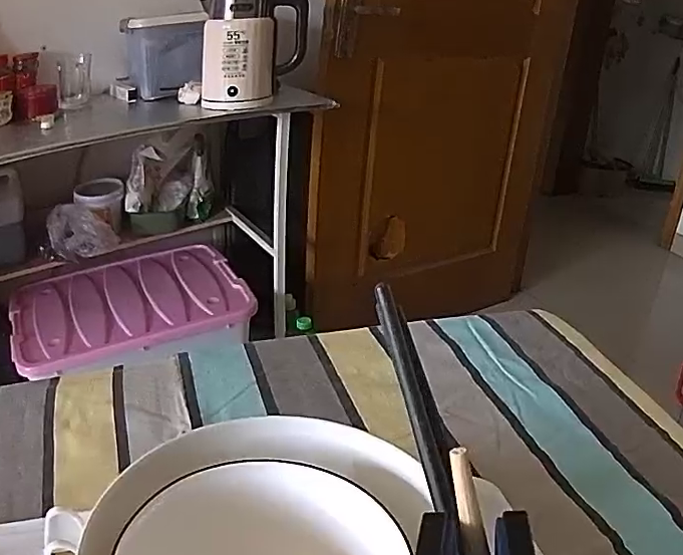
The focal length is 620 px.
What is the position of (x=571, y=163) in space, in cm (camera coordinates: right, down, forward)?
(120.1, -64.2, 312.3)

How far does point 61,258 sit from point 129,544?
4.166ft

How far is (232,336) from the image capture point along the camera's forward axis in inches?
51.20

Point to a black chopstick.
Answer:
[409, 392]

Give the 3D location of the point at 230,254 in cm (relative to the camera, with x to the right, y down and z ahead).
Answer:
(-28.9, -6.3, 158.5)

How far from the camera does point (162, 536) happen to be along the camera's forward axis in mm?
226

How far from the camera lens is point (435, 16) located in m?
1.394

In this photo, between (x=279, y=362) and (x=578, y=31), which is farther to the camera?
(x=578, y=31)

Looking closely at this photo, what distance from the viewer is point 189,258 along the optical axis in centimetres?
149.9

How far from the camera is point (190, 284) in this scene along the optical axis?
1384mm

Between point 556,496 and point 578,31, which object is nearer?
point 556,496

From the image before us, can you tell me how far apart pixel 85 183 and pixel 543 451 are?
1380mm

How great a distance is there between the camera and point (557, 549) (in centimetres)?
30.1

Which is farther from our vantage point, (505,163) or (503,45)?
(505,163)

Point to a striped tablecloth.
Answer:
[590, 433]

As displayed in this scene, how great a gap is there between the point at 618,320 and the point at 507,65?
0.981 m

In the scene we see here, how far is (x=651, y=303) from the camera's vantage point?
2123 mm

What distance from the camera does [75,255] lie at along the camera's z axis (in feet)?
4.417

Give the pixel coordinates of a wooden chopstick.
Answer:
(469,513)

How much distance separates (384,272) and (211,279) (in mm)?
500
